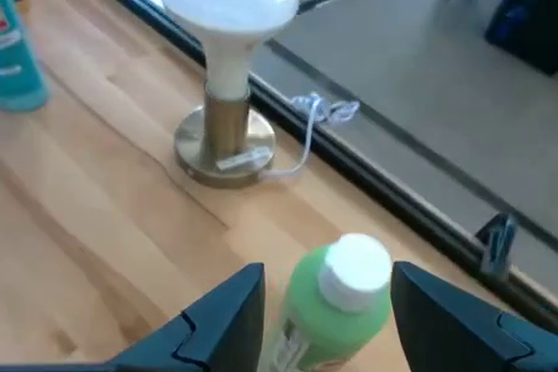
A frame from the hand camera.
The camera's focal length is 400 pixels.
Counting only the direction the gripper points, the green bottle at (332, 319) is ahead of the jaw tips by 5.3 centimetres.
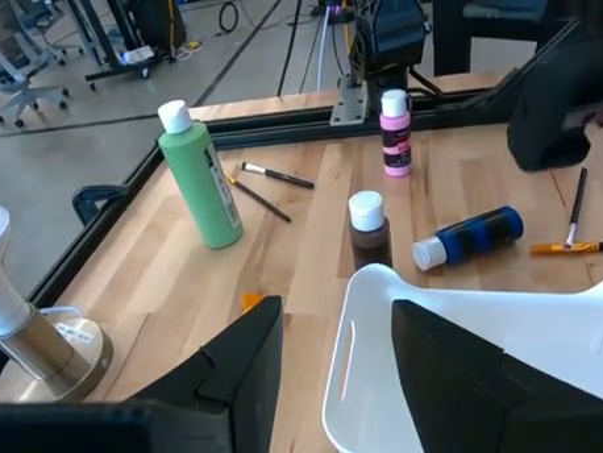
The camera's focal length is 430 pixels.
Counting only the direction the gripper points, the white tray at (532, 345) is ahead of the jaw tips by 17.0 centimetres.
